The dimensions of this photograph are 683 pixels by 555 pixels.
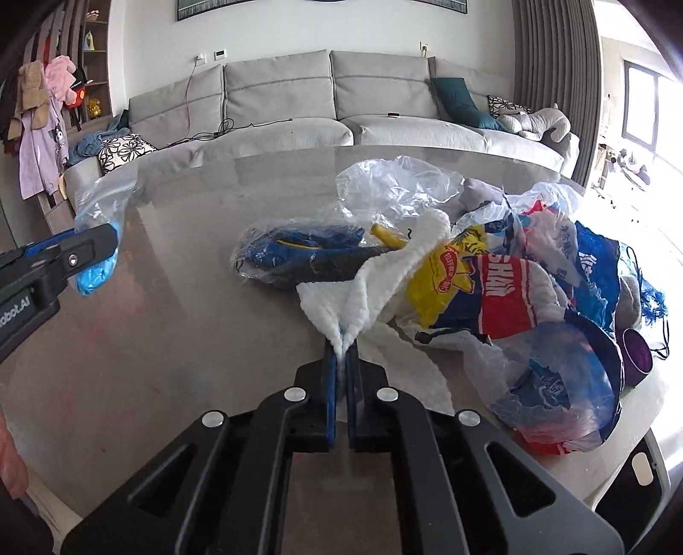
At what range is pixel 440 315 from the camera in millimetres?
131

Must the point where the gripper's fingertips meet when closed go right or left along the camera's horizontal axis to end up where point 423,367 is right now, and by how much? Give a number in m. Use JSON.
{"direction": "right", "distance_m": 0.036}

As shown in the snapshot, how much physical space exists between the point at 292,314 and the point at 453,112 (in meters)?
1.930

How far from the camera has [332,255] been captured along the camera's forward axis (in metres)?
0.166

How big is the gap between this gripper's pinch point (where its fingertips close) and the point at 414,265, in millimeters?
60

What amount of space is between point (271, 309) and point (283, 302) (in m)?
0.010

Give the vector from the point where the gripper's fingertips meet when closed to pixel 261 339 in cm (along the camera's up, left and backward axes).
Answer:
(-0.1, 5.1, -2.9)

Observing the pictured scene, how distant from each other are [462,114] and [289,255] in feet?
6.111

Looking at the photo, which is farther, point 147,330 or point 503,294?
point 147,330

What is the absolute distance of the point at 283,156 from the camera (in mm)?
529

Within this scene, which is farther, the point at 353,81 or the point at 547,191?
the point at 353,81

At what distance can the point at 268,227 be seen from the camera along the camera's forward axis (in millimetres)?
192

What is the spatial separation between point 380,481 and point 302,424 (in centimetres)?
6.1

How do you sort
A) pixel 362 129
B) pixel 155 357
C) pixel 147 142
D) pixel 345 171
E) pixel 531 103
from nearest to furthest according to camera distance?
pixel 155 357, pixel 345 171, pixel 362 129, pixel 147 142, pixel 531 103

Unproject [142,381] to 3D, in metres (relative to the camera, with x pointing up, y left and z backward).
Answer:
(-0.067, 0.132, -0.127)

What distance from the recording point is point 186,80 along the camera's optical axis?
1241 mm

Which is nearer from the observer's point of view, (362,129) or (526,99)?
(362,129)

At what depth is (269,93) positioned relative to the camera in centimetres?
137.5

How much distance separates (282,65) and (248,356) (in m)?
1.967

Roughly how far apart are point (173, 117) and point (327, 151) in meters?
1.635

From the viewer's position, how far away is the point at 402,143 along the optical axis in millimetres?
1125

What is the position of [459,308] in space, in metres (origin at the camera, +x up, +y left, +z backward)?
(-0.015, -0.062, -0.128)

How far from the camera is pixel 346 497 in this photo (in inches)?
3.38

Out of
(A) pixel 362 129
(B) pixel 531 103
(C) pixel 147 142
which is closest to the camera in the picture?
(A) pixel 362 129

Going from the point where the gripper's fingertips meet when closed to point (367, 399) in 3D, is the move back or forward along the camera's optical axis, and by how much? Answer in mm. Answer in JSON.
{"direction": "back", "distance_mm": 53}

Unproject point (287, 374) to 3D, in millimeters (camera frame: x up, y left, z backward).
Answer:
(-53, 30, -139)

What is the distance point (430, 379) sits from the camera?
106 mm
